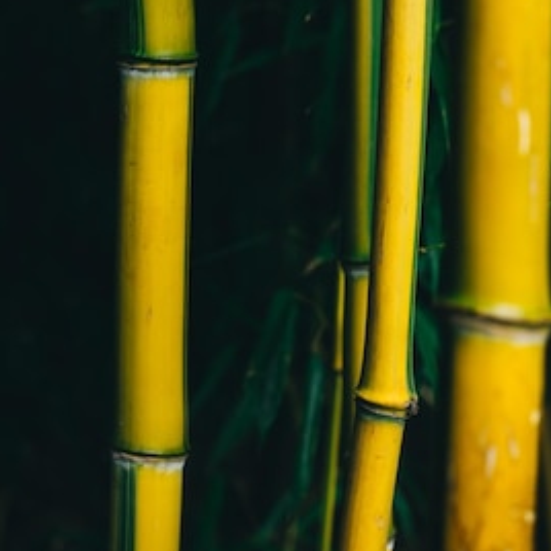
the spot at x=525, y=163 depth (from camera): 30.2 inches.
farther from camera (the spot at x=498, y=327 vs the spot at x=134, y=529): The spot at x=134, y=529.
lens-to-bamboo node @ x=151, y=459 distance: 37.5 inches.
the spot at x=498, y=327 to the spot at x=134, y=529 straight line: 11.5 inches.
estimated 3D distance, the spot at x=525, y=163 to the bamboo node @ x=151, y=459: 12.1 inches.
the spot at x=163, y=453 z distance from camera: 37.5 inches.
